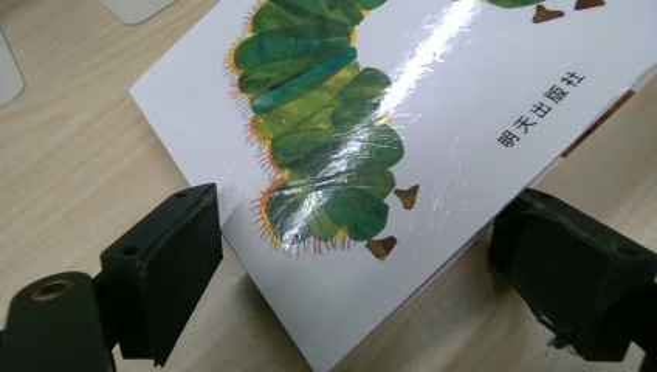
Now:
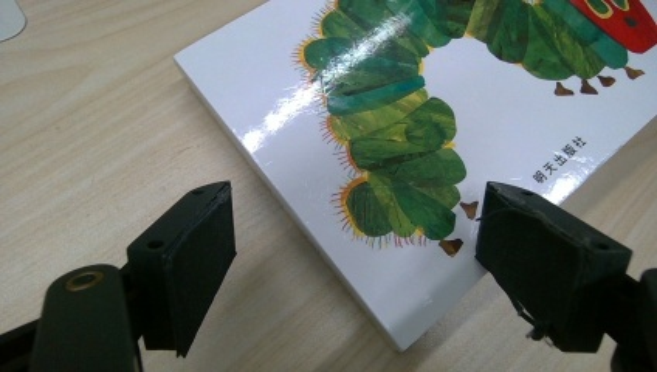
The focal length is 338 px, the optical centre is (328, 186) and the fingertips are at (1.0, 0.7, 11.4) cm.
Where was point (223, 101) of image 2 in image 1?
[164, 124]
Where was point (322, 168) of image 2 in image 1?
[243, 174]
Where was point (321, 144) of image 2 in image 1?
[244, 149]
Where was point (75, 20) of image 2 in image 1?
[62, 77]
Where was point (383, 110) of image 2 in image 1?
[308, 97]
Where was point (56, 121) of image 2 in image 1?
[36, 166]
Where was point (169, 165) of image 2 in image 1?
[124, 193]
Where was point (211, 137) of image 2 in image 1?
[162, 161]
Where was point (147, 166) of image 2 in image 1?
[105, 196]
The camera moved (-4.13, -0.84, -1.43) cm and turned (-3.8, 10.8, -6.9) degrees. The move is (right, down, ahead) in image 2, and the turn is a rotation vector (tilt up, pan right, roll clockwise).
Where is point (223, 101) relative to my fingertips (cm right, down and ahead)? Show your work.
Same point in image 1: (164, 124)
Lens distortion: small
With the camera's turn undone = (164, 124) rotated by (3.8, -10.8, 6.9) degrees = (84, 65)
Parallax in x = 84 - 223 = -139 px
Pixels from centre = 84 - 328 = -244 px
Depth = (focal length * move right - pixels from centre * move ahead) / parallax = (338 * (-4.13) - (-244) * (-1.43)) / (-139) = (-1395.94 - 348.92) / (-139) = -1744.86 / (-139) = 12.6 cm
Right of the camera = (x - centre x) * depth / focal length = (223 - 328) * 12.6 / 338 = -3.9 cm
Down from the camera = (y - centre y) * depth / focal length = (101 - 186) * 12.6 / 338 = -3.2 cm
From the fingertips = (right, down, depth) - fingertips = (-3.9, -3.2, 12.6) - (1.0, 0.7, 11.4) = (-4.9, -3.9, 1.2) cm
Would closing now pinch that exact spot? no
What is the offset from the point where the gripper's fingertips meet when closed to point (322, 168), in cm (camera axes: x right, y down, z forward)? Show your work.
Same point in image 1: (243, 174)
Lens distortion: small
With the camera's turn undone = (243, 174) rotated by (3.8, -10.8, 6.9) degrees = (174, 135)
Parallax in x = 174 - 322 = -148 px
Pixels from centre = 174 - 328 = -154 px
Depth = (focal length * move right - pixels from centre * move ahead) / parallax = (338 * (-4.13) - (-154) * (-1.43)) / (-148) = (-1395.94 - 220.22) / (-148) = -1616.16 / (-148) = 10.9 cm
Right of the camera = (x - centre x) * depth / focal length = (322 - 328) * 10.9 / 338 = -0.2 cm
Down from the camera = (y - centre y) * depth / focal length = (168 - 186) * 10.9 / 338 = -0.6 cm
From the fingertips = (right, down, depth) - fingertips = (-0.2, -0.6, 10.9) - (1.0, 0.7, 11.4) = (-1.2, -1.3, -0.5) cm
Would closing now pinch that exact spot? maybe
